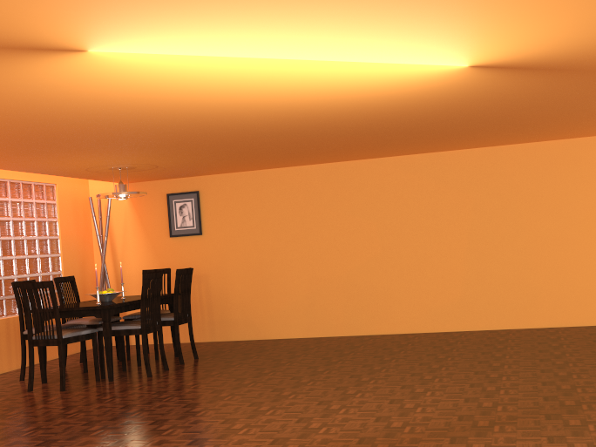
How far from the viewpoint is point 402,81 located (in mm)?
3946

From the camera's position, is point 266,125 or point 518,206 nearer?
point 266,125

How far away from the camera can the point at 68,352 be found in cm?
776

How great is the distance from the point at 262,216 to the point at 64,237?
6.58 ft

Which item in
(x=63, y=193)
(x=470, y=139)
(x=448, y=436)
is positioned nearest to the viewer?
(x=448, y=436)

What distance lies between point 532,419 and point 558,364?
1549 mm

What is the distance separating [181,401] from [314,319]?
2966 millimetres

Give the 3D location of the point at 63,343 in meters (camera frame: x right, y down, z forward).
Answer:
(-1.70, 0.87, 5.63)

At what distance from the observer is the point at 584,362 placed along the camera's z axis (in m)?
5.10

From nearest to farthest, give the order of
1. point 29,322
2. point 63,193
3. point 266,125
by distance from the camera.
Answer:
point 266,125 < point 29,322 < point 63,193

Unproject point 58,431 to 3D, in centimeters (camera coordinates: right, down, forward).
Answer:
(-131, 114, 424)

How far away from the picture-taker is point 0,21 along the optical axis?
2568mm

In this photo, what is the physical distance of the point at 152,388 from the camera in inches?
213

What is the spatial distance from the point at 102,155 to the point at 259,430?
2899mm

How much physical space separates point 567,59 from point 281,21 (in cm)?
164

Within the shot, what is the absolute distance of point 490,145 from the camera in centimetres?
712

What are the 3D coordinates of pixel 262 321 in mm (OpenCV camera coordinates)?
(-357, 999, 7819)

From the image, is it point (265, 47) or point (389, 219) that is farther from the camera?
point (389, 219)

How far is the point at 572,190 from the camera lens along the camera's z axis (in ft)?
22.9

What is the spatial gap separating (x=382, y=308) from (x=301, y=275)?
869mm

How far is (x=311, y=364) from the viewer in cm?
592

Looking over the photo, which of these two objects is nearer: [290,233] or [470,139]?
[470,139]

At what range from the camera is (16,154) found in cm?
559
